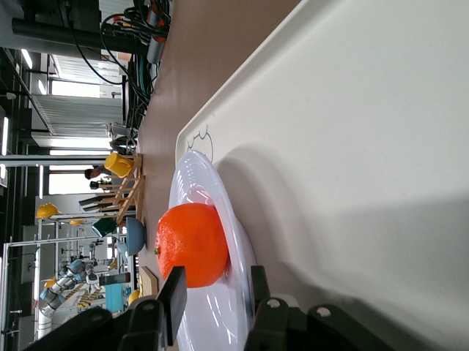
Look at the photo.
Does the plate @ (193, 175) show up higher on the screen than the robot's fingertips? yes
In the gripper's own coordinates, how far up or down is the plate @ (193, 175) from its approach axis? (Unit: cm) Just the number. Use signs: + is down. -5.0
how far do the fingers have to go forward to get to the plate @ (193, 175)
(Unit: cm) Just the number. 9.7
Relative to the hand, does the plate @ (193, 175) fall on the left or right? left
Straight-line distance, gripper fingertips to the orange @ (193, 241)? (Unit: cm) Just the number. 5.7
